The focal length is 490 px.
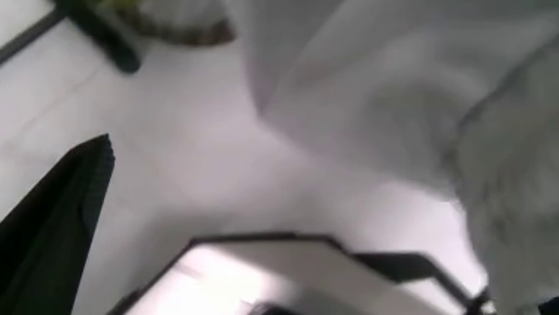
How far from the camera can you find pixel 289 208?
77.6 centimetres

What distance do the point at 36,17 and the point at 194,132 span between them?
0.980 feet

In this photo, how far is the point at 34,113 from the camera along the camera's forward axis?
69.1cm

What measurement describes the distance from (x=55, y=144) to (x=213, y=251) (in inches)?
14.26

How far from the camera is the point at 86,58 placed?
72.9 cm

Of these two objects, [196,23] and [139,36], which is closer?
[196,23]

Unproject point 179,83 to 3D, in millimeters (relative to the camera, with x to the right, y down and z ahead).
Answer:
(-160, -117, 763)

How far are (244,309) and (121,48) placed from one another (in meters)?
0.46

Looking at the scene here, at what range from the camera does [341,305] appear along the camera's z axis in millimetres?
486

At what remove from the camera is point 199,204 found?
737 mm

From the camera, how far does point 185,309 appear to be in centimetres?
45.4

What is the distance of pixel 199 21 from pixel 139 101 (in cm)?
17.8

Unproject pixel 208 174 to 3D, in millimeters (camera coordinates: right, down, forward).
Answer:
(-110, 27, 749)

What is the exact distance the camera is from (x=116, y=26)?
2.425 feet

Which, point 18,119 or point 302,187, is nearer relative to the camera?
point 18,119

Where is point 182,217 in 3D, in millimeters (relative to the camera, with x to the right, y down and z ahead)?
(-148, 92, 725)

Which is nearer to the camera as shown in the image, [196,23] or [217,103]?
[196,23]

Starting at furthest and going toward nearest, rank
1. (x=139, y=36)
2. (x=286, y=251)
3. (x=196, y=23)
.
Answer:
(x=139, y=36) → (x=196, y=23) → (x=286, y=251)

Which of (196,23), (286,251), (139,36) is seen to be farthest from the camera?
(139,36)

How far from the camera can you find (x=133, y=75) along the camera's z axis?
0.74 metres

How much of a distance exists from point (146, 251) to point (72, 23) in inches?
14.57

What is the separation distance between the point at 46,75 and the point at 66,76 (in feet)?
0.09

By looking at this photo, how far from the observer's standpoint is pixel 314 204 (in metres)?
0.79
